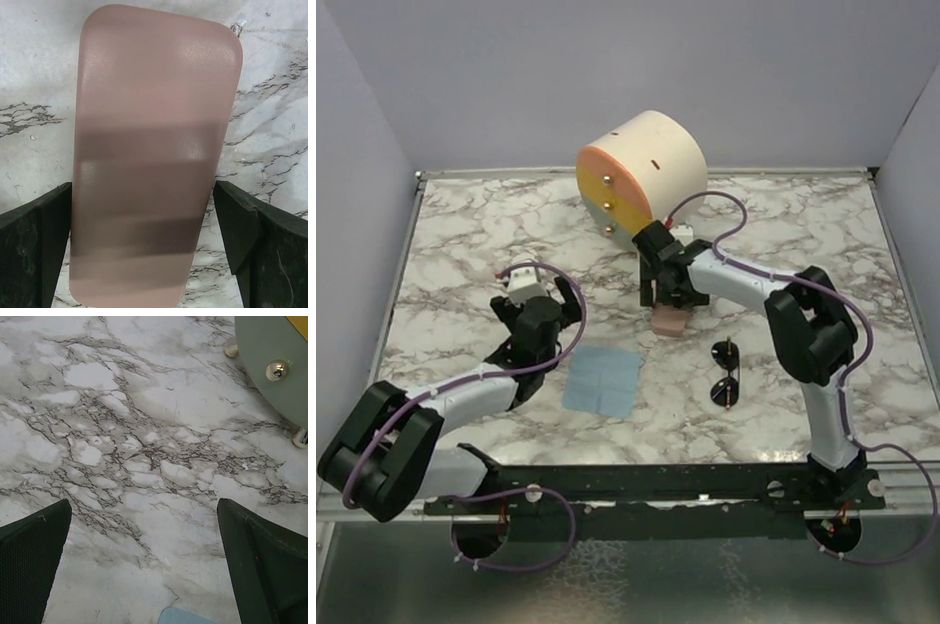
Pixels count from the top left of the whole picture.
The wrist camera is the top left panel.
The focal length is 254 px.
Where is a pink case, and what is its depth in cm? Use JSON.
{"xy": [152, 148], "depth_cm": 11.9}
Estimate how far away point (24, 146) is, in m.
0.14
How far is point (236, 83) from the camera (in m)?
0.12
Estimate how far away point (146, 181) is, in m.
0.12
